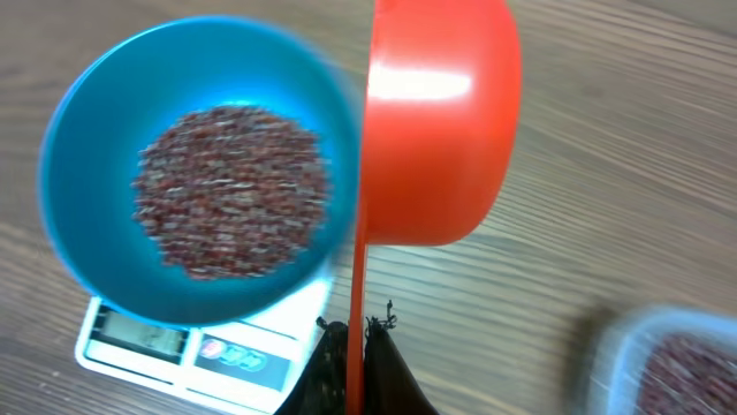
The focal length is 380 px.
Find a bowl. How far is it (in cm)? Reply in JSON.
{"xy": [203, 62], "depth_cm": 23.0}
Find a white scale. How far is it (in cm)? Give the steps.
Position in the image: (228, 367)
Edges: (87, 368), (313, 337)
Apparent size = sqrt((313 - 87)**2 + (368 - 337)**2) = 228 px
Actual size ~ 15.5 cm
Distance from the camera = focal length * actual size / apparent size = 380 * 15.5 / 228 = 25.8 cm
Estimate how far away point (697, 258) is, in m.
0.305
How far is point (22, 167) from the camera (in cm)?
28.5
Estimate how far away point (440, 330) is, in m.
0.284
